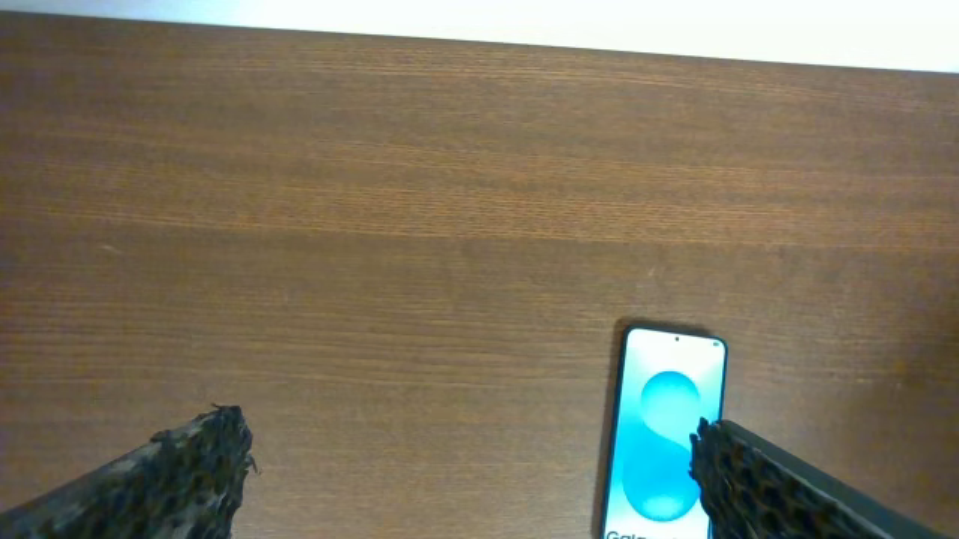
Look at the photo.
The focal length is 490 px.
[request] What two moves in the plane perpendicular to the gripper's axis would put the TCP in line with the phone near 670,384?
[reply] right: 135 mm / down: 152 mm
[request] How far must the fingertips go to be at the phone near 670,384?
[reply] 287 mm
